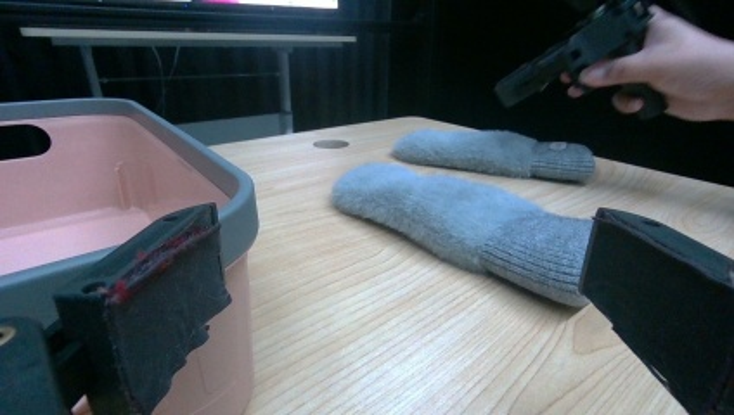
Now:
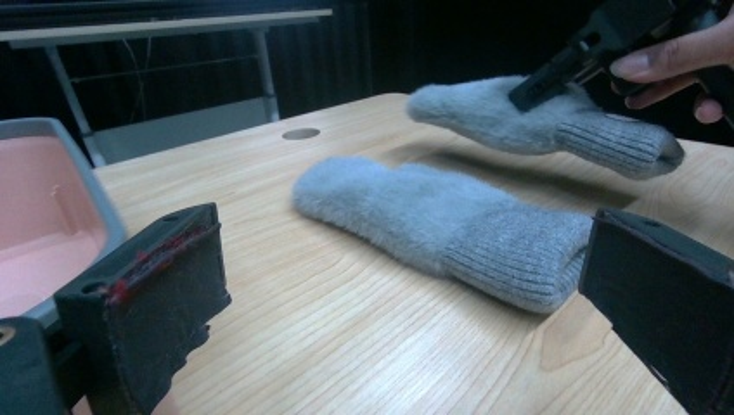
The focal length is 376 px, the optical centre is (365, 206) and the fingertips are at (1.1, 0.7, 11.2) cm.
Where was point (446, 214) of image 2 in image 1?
[484, 216]
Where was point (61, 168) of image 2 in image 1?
[130, 146]
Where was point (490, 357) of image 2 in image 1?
[527, 339]
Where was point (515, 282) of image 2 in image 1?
[551, 274]
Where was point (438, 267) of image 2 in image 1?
[476, 261]
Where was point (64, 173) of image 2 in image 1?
[131, 151]
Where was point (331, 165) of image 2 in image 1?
[370, 168]
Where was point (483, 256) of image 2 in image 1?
[522, 252]
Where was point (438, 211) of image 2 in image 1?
[477, 213]
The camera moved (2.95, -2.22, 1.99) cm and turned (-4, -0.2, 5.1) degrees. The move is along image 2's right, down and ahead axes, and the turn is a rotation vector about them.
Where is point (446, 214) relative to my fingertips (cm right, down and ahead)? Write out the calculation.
In image 1: (484, 216)
Lens distortion: small
With the camera's turn undone = (484, 216) rotated by (4, 0.2, -5.1) degrees = (485, 179)
Shift in x = 485 - 446 = 39 px
Pixels from centre = 485 - 365 = 120 px
Depth = (focal length * move right - pixels from centre * move ahead) / shift = (376 * 2.95 - 120 * 1.99) / 39 = (1109.2 - 238.8) / 39 = 870.4 / 39 = 22.3 cm
Right of the camera = (x - centre x) * depth / focal length = (446 - 365) * 22.3 / 376 = 4.8 cm
Down from the camera = (y - centre y) * depth / focal length = (214 - 206) * 22.3 / 376 = 0.5 cm
Offset = (right, down, depth) - fingertips = (4.8, 0.5, 22.3) - (1.1, 0.7, 11.2) = (3.7, -0.2, 11.1) cm
Between the fingers? no
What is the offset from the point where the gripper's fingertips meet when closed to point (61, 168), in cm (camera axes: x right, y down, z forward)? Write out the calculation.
In image 1: (130, 146)
Lens distortion: small
With the camera's turn undone = (130, 146) rotated by (4, 0.2, -5.1) degrees = (123, 140)
Shift in x = 123 - 61 = 62 px
Pixels from centre = 123 - 365 = -242 px
Depth = (focal length * move right - pixels from centre * move ahead) / shift = (376 * 2.95 - (-242) * 1.99) / 62 = (1109.2 - (-481.58)) / 62 = 1590.78 / 62 = 25.7 cm
Right of the camera ≈ -21.0 cm
Down from the camera ≈ -2.6 cm
Offset = (right, down, depth) - fingertips = (-21.0, -2.6, 25.7) - (1.1, 0.7, 11.2) = (-22.1, -3.3, 14.5) cm
Between the fingers? no
